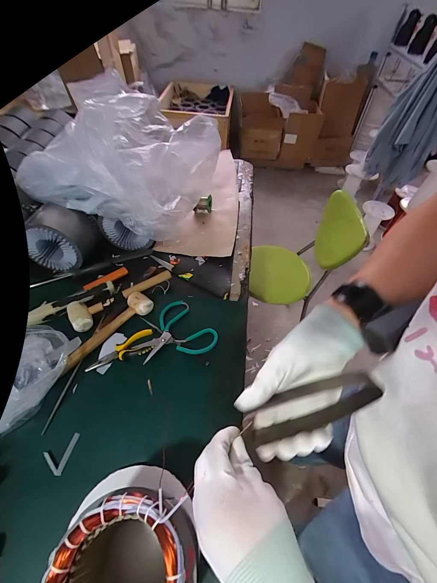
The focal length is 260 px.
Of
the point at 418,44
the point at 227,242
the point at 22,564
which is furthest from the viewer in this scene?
the point at 418,44

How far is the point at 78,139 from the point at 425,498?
2.727 ft

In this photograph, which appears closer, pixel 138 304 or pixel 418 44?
pixel 138 304

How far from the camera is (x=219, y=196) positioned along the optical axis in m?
1.047

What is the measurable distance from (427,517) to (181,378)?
0.408 m

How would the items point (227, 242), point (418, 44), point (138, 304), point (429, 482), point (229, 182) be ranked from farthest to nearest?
point (418, 44) > point (229, 182) > point (227, 242) > point (138, 304) > point (429, 482)

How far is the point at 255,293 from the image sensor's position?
113.2 centimetres

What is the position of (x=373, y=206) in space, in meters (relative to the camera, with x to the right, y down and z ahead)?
(1.266, -0.693, 2.121)

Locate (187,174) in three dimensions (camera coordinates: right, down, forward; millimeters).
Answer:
(-100, -374, 828)

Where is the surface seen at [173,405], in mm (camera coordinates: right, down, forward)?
(-89, 226, 515)

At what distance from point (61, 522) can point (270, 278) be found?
1.016 metres

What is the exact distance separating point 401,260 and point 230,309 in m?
0.414

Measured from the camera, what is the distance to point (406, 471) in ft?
0.852

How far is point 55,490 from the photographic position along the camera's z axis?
0.431 meters

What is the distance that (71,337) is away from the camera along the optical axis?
0.619 metres

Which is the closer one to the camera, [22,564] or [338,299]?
[338,299]

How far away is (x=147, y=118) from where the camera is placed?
0.877 meters

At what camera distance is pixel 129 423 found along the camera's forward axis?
49.0 cm

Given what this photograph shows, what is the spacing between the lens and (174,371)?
21.58 inches

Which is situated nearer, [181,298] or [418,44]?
[181,298]

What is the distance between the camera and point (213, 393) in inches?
21.08

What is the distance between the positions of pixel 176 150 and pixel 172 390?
667 mm

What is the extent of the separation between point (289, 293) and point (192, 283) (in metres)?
0.590
